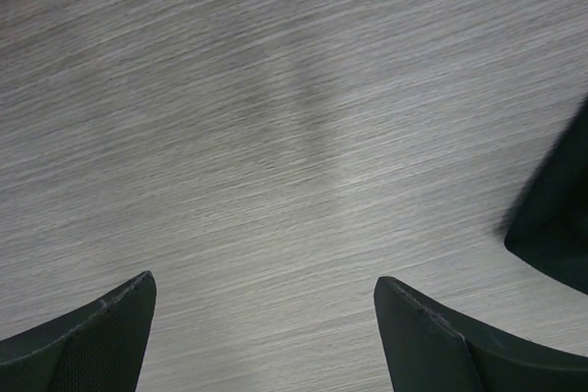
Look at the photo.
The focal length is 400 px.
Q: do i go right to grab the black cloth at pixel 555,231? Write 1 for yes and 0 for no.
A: 1
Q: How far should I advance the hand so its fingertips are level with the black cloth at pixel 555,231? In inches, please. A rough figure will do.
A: It's 3 in.
